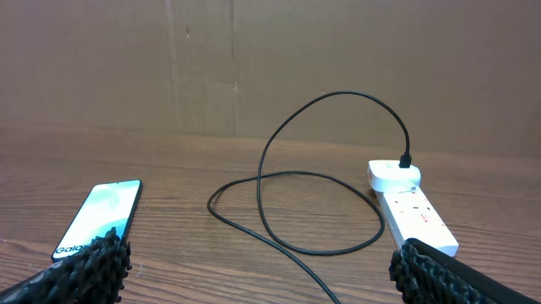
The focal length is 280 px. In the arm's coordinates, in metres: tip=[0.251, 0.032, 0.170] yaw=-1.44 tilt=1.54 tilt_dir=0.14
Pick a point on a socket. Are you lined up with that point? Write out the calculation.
Socket: pixel (409, 207)
Going straight down, the gripper lands: below the image
Offset right in the image ≈ 0.189 m
Offset up in the image ≈ 0.227 m
Image right, in the arm's axes = (cos(yaw), sin(yaw)) = (cos(-1.44), sin(-1.44)) = (0.130, -0.991)
Image up, in the arm's axes = (-sin(yaw), cos(yaw)) = (0.991, 0.130)
Move = offset right · image right + offset up · image up = 0.189 · (0.130, -0.991) + 0.227 · (0.991, 0.130) = (0.250, -0.158) m
Goal = tip + move = (0.251, 0.032) + (0.250, -0.158) = (0.501, -0.126) m
Distance to move = √(0.250² + (-0.158)²) = 0.296 m
Lined up (within 0.02 m)? 0.296 ≥ 0.02, so no
